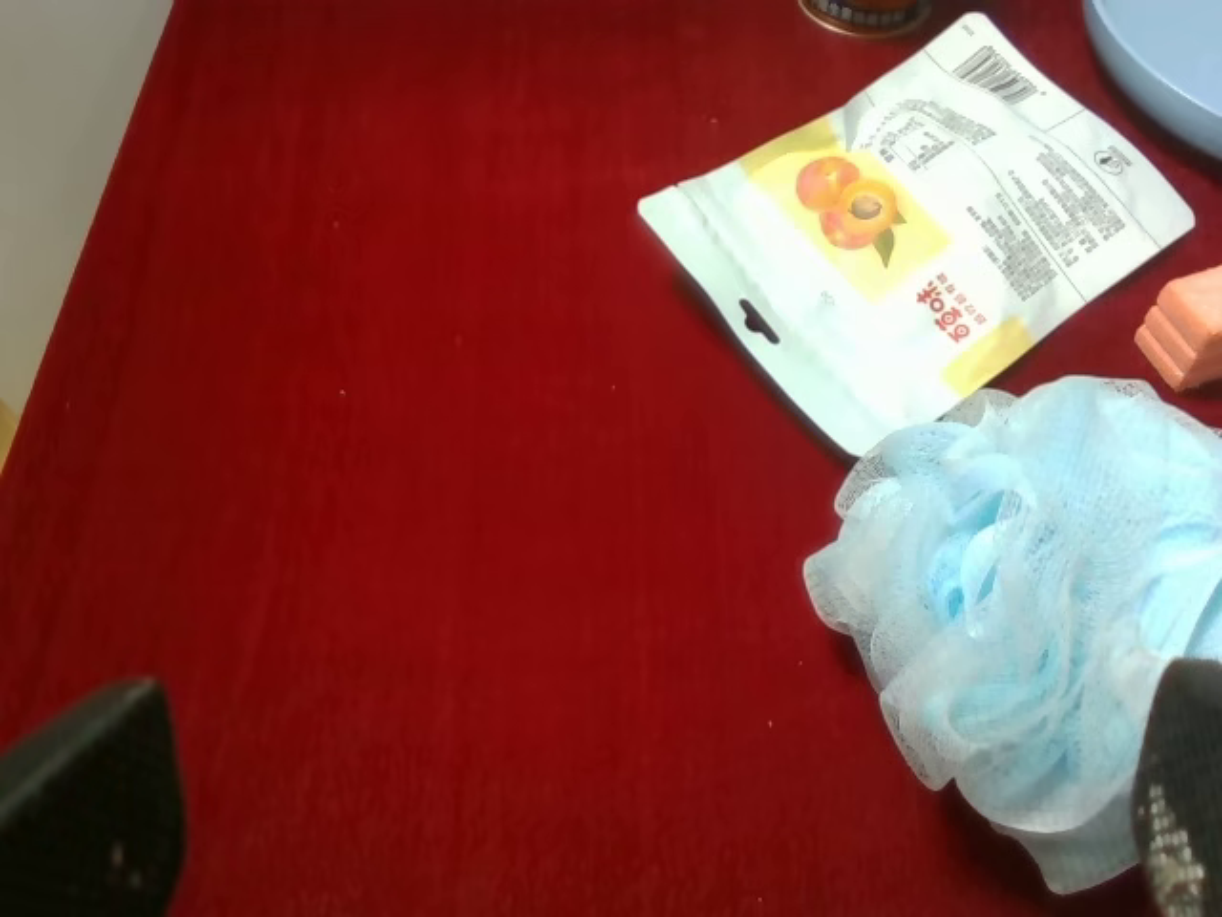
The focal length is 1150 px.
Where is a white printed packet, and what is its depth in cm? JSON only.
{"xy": [898, 247], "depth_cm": 45.1}
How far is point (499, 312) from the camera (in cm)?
45.6
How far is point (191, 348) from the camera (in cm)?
44.7
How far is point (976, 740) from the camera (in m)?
0.28
